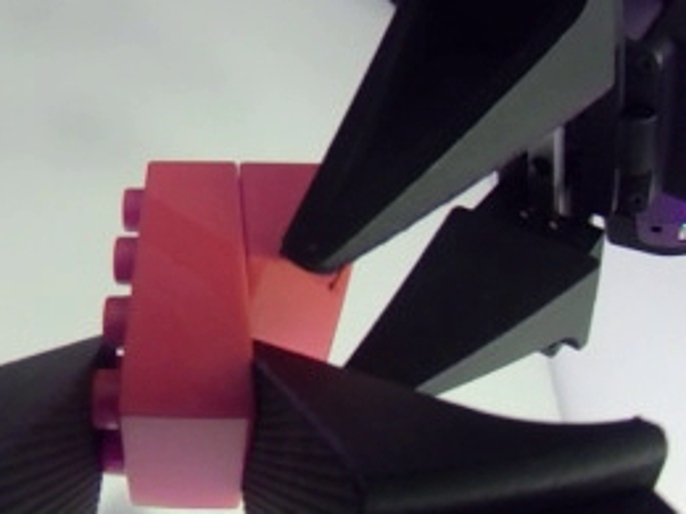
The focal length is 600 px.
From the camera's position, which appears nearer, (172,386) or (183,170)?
(172,386)

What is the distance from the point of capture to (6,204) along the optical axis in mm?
300

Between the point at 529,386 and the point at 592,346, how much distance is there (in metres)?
0.130

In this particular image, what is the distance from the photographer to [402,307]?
149mm

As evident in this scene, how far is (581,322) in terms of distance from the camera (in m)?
0.157

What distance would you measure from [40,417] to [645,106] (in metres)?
0.146

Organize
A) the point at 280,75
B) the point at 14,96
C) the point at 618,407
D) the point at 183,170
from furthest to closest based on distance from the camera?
the point at 618,407 → the point at 280,75 → the point at 14,96 → the point at 183,170

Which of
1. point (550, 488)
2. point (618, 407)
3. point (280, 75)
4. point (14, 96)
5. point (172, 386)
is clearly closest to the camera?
point (550, 488)

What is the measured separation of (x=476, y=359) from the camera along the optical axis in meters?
0.135

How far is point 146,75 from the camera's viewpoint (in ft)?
1.441

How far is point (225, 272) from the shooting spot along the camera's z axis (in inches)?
4.56

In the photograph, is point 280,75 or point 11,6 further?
point 280,75

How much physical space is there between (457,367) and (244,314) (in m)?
0.052

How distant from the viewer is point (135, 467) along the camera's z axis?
9.9cm

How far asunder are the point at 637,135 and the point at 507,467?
115 mm

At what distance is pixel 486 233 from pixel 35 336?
237 millimetres

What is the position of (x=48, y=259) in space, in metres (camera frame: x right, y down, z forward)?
(-0.164, 0.004, 0.309)

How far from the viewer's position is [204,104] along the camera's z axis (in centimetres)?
48.1

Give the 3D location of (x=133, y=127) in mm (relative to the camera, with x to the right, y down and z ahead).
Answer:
(-149, -93, 404)

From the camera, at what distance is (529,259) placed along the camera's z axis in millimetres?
155

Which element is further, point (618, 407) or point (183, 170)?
point (618, 407)

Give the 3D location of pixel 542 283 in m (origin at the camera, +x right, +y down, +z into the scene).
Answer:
(0.051, 0.007, 0.147)

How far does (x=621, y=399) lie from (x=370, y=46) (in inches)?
24.07
